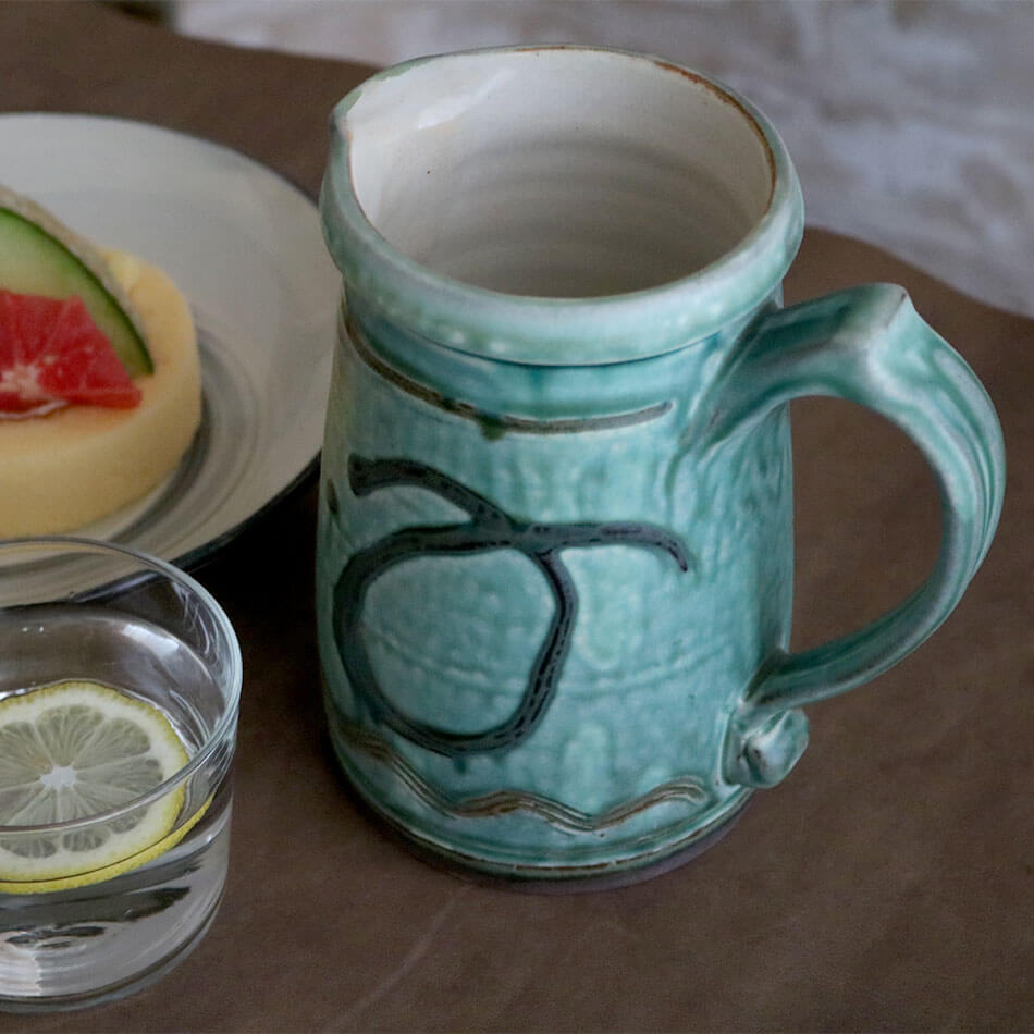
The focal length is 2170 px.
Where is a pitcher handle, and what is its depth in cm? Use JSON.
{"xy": [944, 432], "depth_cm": 46.0}
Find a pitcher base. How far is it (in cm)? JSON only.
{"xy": [530, 857], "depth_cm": 53.7}
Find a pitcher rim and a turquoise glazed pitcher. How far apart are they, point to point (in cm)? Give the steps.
Pitcher rim: pixel (562, 315), depth ≈ 44.3 cm
Turquoise glazed pitcher: pixel (592, 458), depth ≈ 46.5 cm
Offset across the image ≈ 3.0 cm
Depth offset = 46.5 − 44.3 = 2.2 cm
Distance = √(offset across the image² + depth offset²) = √(3.0² + 2.2²) = 3.7 cm
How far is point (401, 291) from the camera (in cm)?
45.2
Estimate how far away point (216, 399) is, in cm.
71.3
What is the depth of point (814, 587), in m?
0.64
